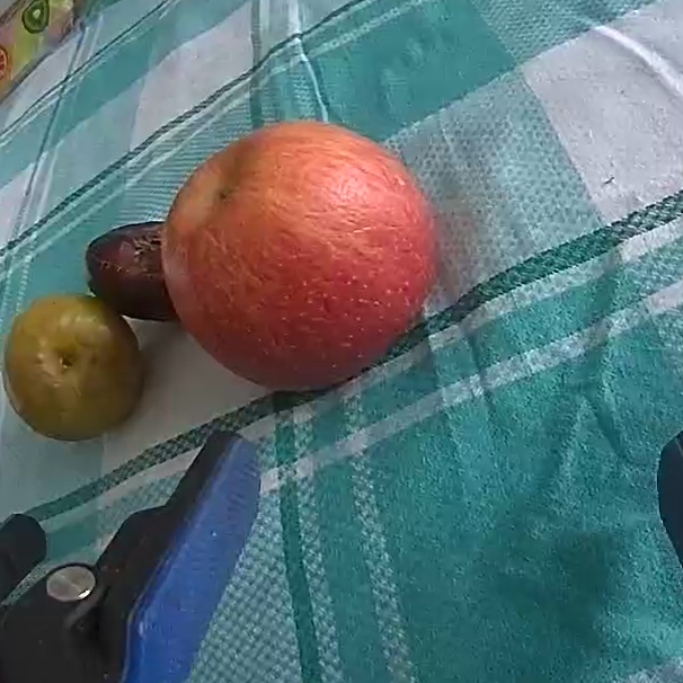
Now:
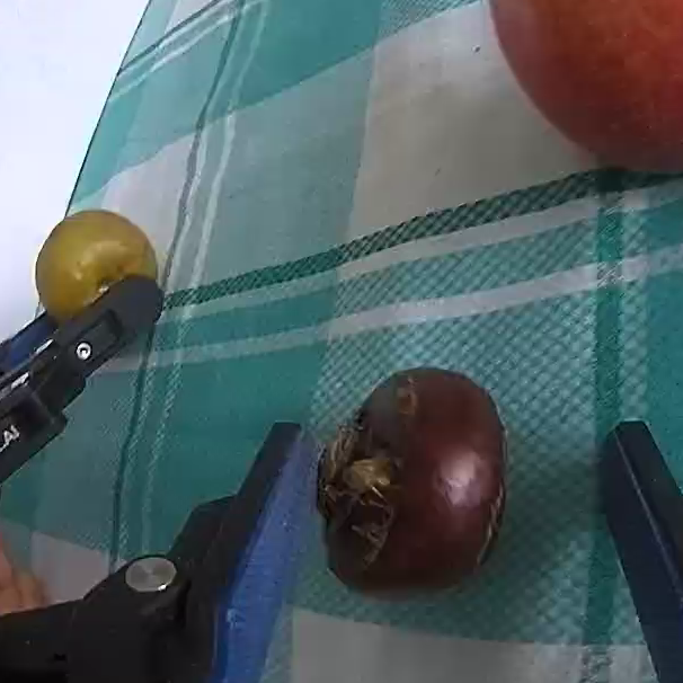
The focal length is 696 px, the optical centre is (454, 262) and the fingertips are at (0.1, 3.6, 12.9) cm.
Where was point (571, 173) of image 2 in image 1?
[253, 398]
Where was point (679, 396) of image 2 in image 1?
[346, 558]
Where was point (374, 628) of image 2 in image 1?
out of view
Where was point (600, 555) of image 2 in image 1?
out of view
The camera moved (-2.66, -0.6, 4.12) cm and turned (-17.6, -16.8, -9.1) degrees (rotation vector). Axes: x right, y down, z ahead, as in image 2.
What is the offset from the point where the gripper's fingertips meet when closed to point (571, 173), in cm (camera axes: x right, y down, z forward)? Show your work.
Match in image 1: (253, 398)
Lens distortion: too large to triangulate
Depth ≈ 15.7 cm
Right of the camera = (x - centre x) × depth / focal length = (571 - 454) × 15.7 / 696 = 2.6 cm
Down from the camera = (y - centre y) × depth / focal length = (173 - 262) × 15.7 / 696 = -2.0 cm
Offset = (right, down, depth) - fingertips = (2.6, -2.0, 15.7) - (0.1, 3.6, 12.9) = (2.5, -5.6, 2.8) cm
Between the fingers? no
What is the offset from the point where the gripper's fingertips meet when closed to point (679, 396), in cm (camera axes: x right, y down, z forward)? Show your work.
Match in image 1: (346, 558)
Lens distortion: too large to triangulate
Depth ≈ 12.2 cm
Right of the camera ≈ 4.1 cm
Down from the camera ≈ 2.5 cm
Offset = (right, down, depth) - fingertips = (4.1, 2.5, 12.2) - (0.1, 3.6, 12.9) = (4.0, -1.1, -0.7) cm
Between the fingers? maybe
